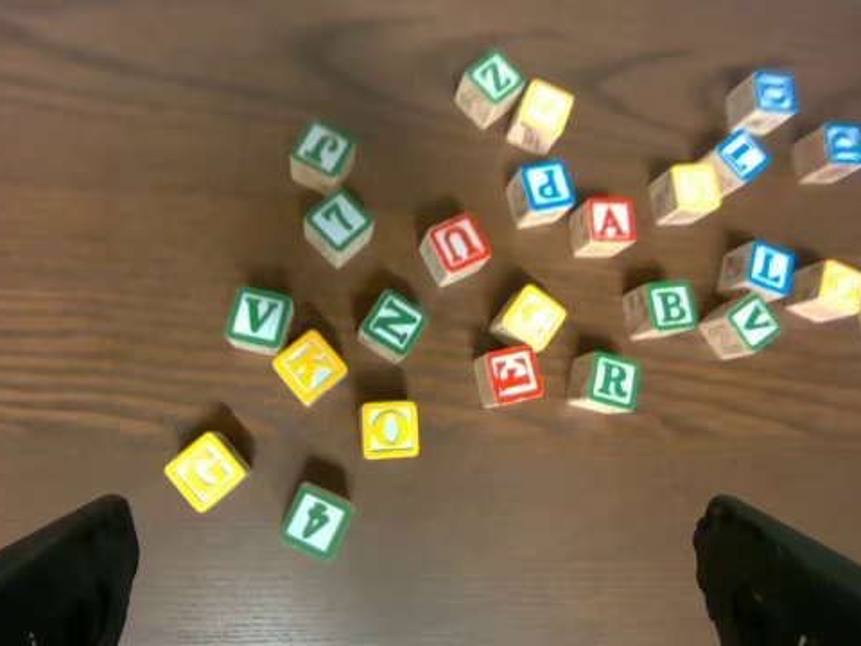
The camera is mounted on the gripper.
Question: If this photo were mirrored horizontally, would the wooden block at [205, 472] appear to the left or right of the green-framed cube at [393, 325]?
Answer: right

Question: If I pad the canvas so the wooden block at [205, 472] ends up centred, which side needs the extra padding, right or left?
Answer: left

Question: If a loop walks image rows from top to bottom, which of the green-framed cube at [393, 325] or the wooden block at [205, 472] does it hit first?
Answer: the green-framed cube

